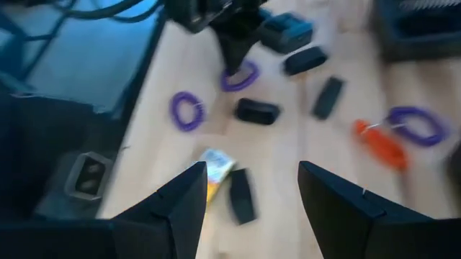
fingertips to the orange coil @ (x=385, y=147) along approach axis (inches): 5
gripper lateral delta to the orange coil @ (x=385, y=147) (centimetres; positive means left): -15
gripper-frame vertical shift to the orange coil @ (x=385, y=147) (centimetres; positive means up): -5
